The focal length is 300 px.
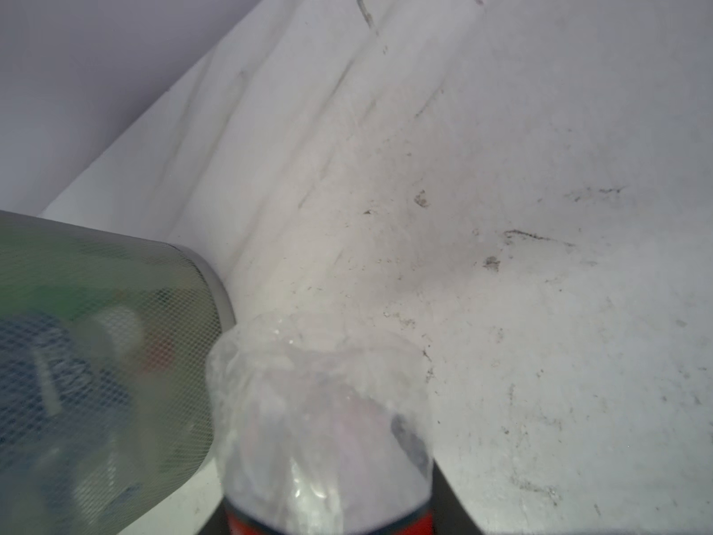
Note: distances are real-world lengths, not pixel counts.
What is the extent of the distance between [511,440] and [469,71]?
0.204 metres

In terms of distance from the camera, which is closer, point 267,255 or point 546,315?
point 546,315

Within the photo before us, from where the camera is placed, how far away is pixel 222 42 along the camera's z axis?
0.283m

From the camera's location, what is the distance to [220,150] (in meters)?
0.275

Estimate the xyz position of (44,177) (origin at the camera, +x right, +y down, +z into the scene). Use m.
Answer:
(-0.455, -0.122, 0.401)

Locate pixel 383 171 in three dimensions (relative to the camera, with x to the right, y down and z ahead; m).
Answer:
(0.018, -0.063, 0.210)

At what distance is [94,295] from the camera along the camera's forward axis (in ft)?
0.542

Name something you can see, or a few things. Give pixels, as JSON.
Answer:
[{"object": "clear red-capped bottle", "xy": [320, 416]}]

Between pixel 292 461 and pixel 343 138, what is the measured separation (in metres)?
0.202

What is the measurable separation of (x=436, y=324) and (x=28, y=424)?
21.1 cm

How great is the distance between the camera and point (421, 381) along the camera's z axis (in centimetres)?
19.3

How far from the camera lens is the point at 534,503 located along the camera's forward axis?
0.553 ft

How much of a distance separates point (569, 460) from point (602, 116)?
166 mm

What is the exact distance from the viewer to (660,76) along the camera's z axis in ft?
0.515

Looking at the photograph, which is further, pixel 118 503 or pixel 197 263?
pixel 197 263

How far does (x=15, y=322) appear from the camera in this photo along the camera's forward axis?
0.129 meters

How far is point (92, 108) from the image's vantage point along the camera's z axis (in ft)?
1.082

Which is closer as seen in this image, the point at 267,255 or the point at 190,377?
the point at 190,377
